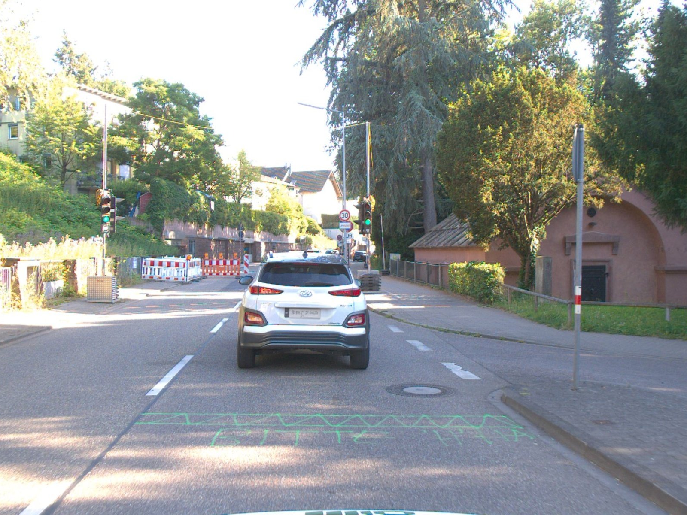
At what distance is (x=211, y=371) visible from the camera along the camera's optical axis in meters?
9.15

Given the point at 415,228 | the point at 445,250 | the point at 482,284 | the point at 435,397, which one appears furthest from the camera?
the point at 415,228

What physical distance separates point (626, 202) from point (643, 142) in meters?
12.2

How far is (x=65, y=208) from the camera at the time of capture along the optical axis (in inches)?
1755

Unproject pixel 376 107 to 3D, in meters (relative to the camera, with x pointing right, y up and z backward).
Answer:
(2.14, 9.23, -44.76)

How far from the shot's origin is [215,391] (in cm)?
796

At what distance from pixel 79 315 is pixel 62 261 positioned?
18.8 feet

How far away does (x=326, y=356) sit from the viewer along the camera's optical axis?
945 centimetres

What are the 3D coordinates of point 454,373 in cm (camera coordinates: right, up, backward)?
(148, -148, -931)

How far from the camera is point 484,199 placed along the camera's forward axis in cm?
2009

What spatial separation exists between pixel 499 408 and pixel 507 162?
53.8ft

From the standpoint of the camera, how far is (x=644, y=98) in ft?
50.1

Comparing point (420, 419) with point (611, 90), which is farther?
point (611, 90)

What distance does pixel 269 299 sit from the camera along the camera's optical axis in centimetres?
868

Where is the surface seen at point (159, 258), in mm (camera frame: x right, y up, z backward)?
(-10412, -45, -38844)

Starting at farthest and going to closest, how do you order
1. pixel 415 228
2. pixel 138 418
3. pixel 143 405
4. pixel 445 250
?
pixel 415 228
pixel 445 250
pixel 143 405
pixel 138 418

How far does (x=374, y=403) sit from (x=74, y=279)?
18392 millimetres

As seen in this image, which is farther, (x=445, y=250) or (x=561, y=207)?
(x=445, y=250)

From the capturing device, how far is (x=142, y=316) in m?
17.4

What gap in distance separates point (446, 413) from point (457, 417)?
21 centimetres

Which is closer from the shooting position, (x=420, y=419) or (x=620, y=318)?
(x=420, y=419)

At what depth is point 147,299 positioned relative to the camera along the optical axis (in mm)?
23218

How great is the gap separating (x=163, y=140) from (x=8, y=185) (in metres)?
17.9
